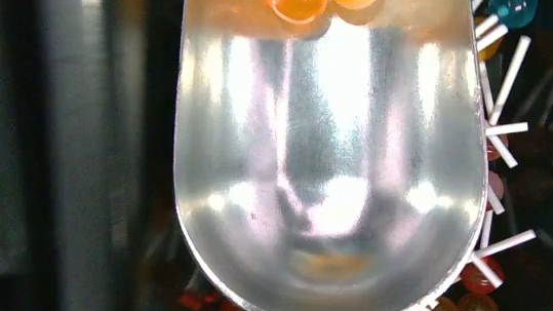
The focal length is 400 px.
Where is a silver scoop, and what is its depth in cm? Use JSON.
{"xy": [331, 173], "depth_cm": 8.6}
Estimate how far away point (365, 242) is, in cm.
8.3
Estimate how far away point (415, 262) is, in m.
0.077
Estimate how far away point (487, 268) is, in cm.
13.1
